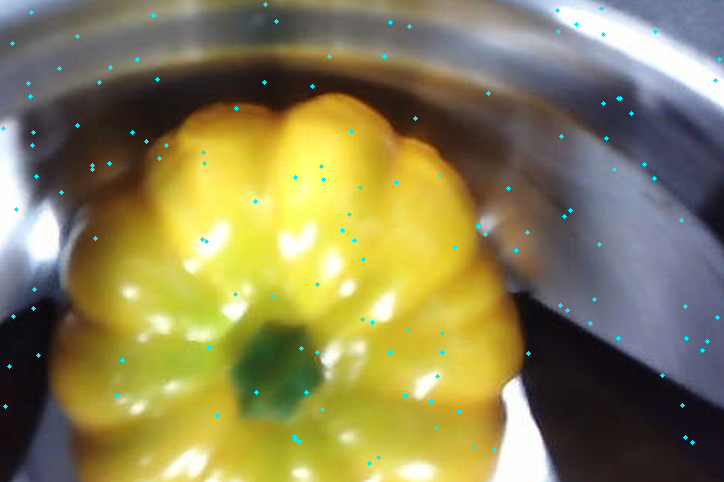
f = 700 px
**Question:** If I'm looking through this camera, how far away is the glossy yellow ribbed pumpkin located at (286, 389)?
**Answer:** 89 mm

